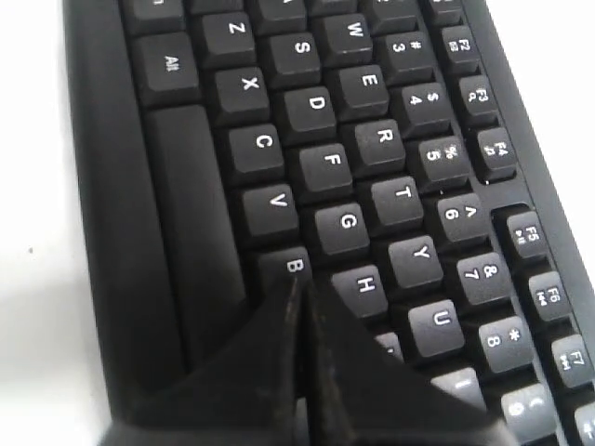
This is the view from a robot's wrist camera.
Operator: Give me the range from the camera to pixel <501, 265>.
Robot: Roughly 138 millimeters.
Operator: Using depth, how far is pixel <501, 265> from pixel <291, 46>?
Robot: Roughly 93 millimeters.
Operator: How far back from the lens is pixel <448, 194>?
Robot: Roughly 143 millimeters.
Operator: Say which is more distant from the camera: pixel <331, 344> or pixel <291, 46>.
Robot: Pixel <291, 46>.
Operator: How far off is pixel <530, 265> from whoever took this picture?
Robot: Roughly 143 millimeters.
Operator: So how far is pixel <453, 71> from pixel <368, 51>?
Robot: Roughly 30 millimeters.
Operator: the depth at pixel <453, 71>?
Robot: Roughly 154 millimeters.
